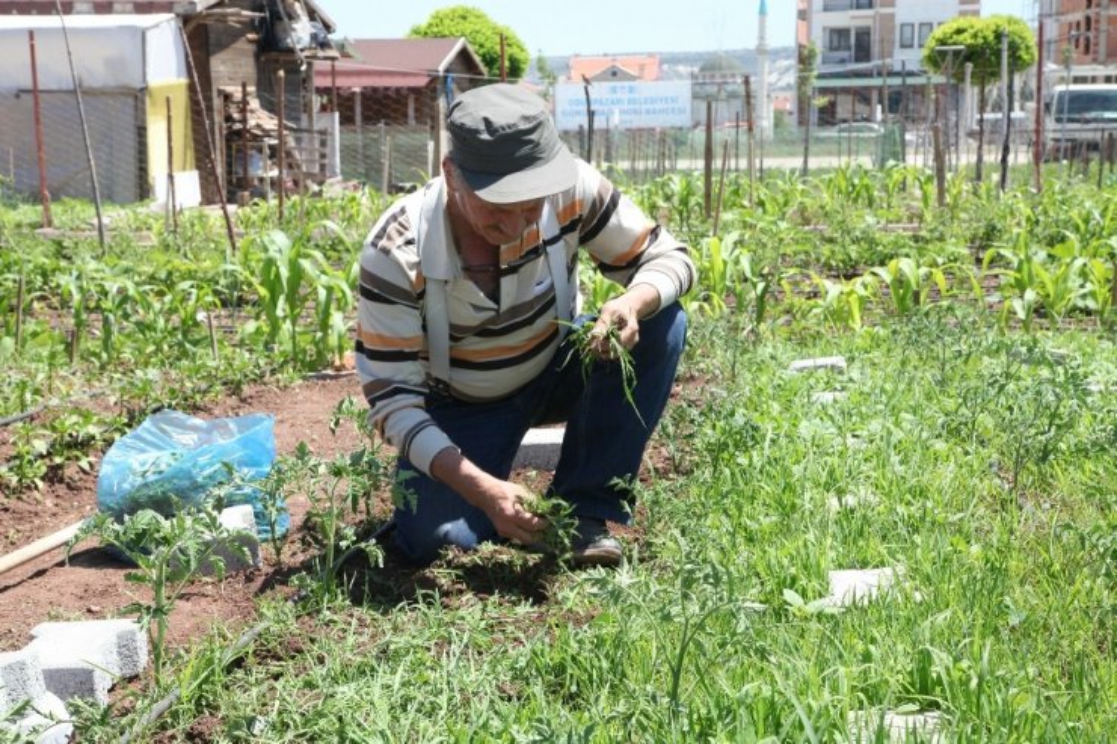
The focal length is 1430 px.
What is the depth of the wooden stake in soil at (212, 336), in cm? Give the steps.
Endpoints: (208, 312), (216, 360)
True size ≈ 21.5 cm
Size in the image = sqrt((216 - 208)^2 + (360 - 312)^2) = 49 px
Depth = focal length * true size / size in the image = 1430 * 21.5 / 49 = 627.4 cm
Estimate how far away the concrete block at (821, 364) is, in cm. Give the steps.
Endpoints: (789, 364), (847, 364)
True size ≈ 22.9 cm
Size in the image = 847 - 789 = 58 px
Depth = focal length * true size / size in the image = 1430 * 22.9 / 58 = 564.6 cm
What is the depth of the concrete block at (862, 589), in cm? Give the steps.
Endpoints: (828, 583), (898, 579)
True size ≈ 14.8 cm
Size in the image = sqrt((898 - 828)^2 + (583 - 579)^2) = 70 px
Depth = focal length * true size / size in the image = 1430 * 14.8 / 70 = 302.3 cm
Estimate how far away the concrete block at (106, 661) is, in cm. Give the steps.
Endpoints: (30, 646), (148, 646)
True size ≈ 24.6 cm
Size in the image = 148 - 30 = 118 px
Depth = focal length * true size / size in the image = 1430 * 24.6 / 118 = 298.1 cm
